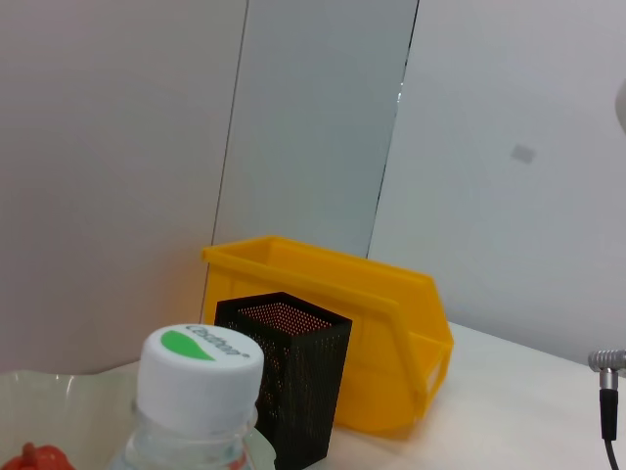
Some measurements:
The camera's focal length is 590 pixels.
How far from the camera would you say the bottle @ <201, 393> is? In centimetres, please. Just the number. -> 14.9
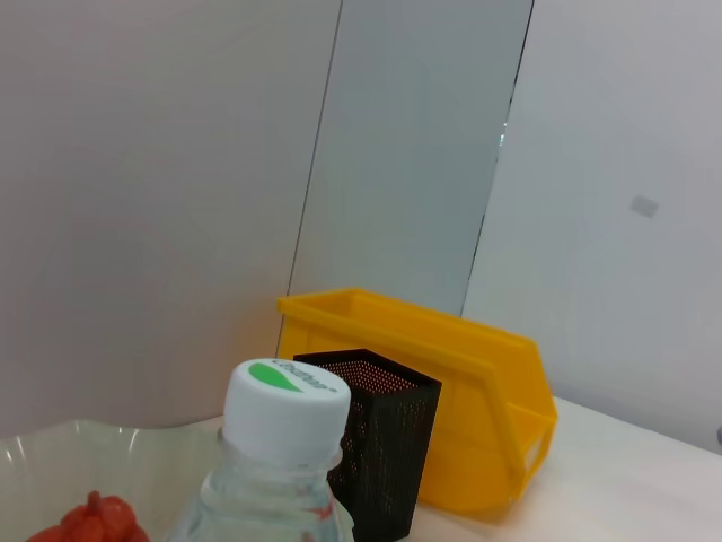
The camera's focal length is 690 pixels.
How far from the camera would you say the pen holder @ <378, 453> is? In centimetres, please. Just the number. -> 41.7
